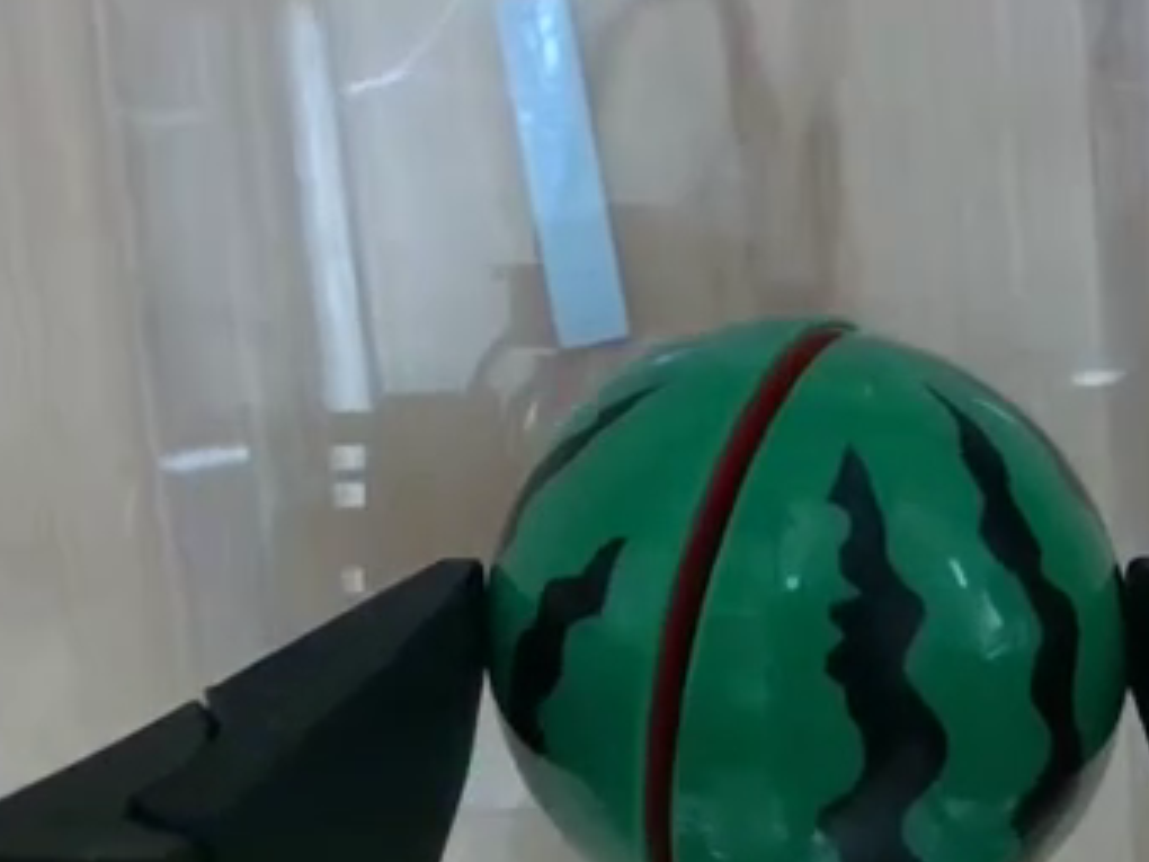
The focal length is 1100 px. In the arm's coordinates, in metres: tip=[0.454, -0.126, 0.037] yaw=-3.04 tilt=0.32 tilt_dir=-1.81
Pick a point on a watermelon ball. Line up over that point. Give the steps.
Watermelon ball: pixel (809, 640)
Going straight down, the gripper lands at: (815, 616)
Error right in the picture ≈ -0.005 m
Error up in the picture ≈ 0.003 m
Picture right, in the arm's axes = (cos(yaw), sin(yaw)) = (cos(-3.04), sin(-3.04)) = (-0.995, -0.101)
Picture up, in the arm's axes = (-sin(yaw), cos(yaw)) = (0.101, -0.995)
Move = error right × picture right + error up × picture up = -0.005 × (-0.995, -0.101) + 0.003 × (0.101, -0.995) = (0.005, -0.002) m
Target = tip + move = (0.454, -0.126) + (0.005, -0.002) = (0.459, -0.128) m
Length of the move = √(0.005² + (-0.002)²) = 0.005 m
Lined up before the move (within 0.02 m)? 0.005 < 0.02, so yes
